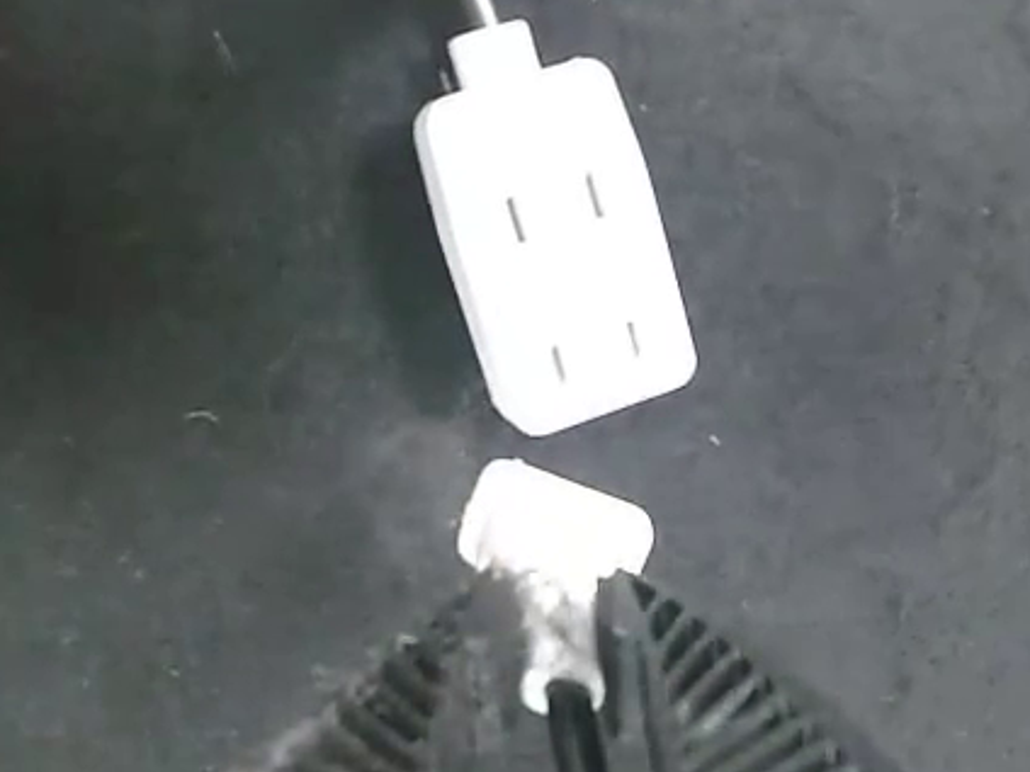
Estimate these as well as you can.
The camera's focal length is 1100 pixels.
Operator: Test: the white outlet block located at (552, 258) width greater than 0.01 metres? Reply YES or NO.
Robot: YES
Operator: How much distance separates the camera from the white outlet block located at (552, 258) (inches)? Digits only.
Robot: 6
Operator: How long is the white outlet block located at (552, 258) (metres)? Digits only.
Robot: 0.06
